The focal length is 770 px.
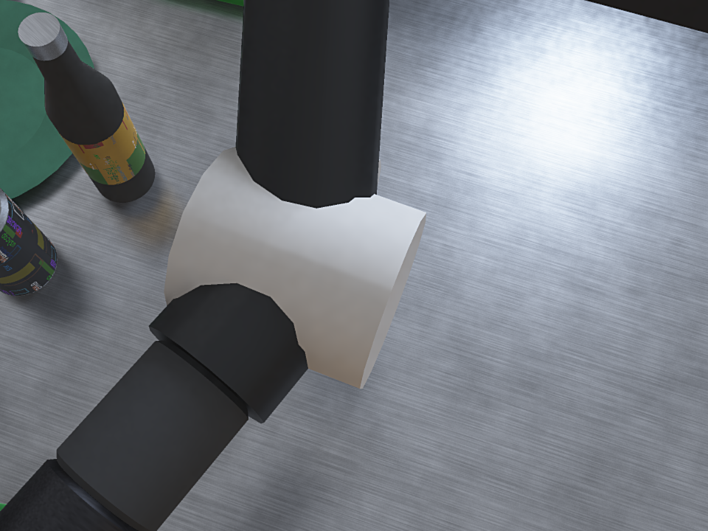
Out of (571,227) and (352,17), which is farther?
(571,227)

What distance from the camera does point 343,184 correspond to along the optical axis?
35.1 cm

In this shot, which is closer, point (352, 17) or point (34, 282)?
point (352, 17)

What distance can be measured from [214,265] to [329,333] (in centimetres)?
5.9

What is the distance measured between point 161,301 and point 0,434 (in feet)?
0.596

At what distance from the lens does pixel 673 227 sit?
76.0cm

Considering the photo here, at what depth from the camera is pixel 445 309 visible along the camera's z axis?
2.392 feet

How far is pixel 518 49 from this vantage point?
2.734 ft

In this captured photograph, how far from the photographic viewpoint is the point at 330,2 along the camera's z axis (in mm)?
342

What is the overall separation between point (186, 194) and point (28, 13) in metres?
0.278

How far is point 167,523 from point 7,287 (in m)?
0.258

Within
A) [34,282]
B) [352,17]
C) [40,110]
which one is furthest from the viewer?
[40,110]

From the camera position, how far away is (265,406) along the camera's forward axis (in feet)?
1.135

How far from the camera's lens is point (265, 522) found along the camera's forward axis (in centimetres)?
66.1

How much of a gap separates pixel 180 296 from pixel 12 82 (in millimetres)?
572

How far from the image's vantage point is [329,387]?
2.303 ft

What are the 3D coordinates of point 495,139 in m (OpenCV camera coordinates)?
(0.146, -0.130, 0.794)

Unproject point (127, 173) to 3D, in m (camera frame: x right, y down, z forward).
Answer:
(-0.212, -0.086, 0.721)

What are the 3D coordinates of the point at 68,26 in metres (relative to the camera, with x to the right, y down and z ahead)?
(-0.304, -0.255, 0.822)

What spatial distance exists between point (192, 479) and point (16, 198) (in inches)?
20.87

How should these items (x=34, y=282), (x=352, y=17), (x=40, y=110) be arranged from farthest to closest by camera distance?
(x=40, y=110) → (x=34, y=282) → (x=352, y=17)

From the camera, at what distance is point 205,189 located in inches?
13.68
